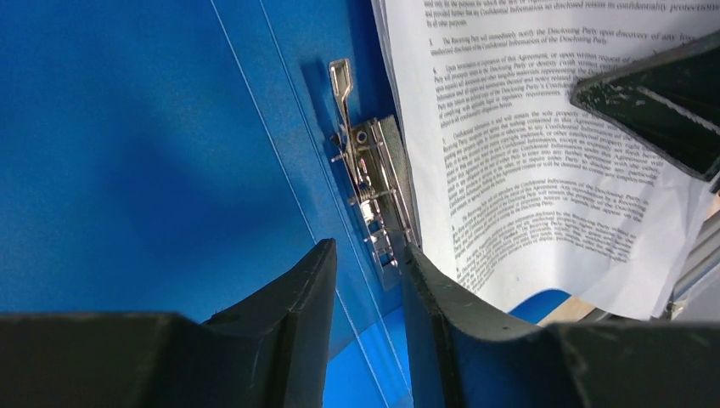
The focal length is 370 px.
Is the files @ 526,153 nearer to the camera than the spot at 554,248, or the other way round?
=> files @ 526,153
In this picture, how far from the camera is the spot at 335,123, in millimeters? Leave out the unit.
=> 182
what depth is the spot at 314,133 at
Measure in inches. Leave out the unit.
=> 7.0
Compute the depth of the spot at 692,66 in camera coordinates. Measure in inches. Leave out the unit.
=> 6.4
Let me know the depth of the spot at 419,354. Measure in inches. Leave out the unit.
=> 3.6
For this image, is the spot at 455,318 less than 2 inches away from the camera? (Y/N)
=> N.
